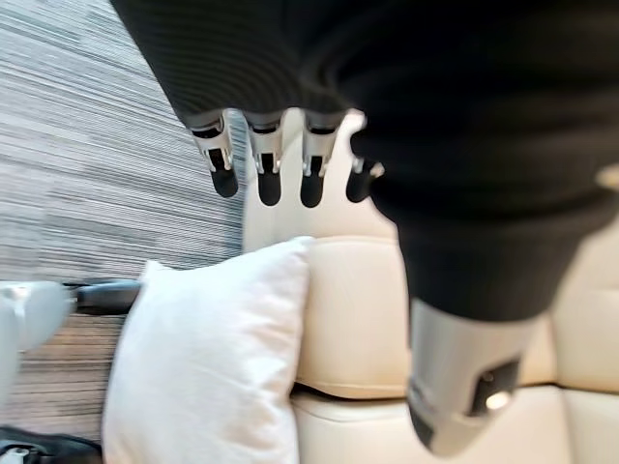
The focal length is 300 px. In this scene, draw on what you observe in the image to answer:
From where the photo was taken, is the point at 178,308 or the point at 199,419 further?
the point at 178,308

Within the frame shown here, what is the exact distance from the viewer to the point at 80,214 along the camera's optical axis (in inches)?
22.44

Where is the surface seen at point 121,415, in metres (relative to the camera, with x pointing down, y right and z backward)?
(0.231, -0.272, -0.425)

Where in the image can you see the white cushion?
[208,357]

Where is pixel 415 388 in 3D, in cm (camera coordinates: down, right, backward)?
(3.2, 2.3, -7.0)

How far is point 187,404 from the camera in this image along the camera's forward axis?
35.8 cm

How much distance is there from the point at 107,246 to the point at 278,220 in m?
0.33

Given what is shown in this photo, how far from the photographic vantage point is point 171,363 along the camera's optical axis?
389 mm

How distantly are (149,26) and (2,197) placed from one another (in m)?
0.68

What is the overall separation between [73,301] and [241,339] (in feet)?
1.14

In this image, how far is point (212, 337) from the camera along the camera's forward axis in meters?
0.36

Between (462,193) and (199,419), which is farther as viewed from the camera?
(199,419)

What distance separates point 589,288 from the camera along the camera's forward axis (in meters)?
0.62

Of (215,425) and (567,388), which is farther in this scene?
(567,388)

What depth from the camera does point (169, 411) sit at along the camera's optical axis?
0.37 meters

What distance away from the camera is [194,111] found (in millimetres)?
92

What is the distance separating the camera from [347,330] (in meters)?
0.37

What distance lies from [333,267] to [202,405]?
0.22 metres
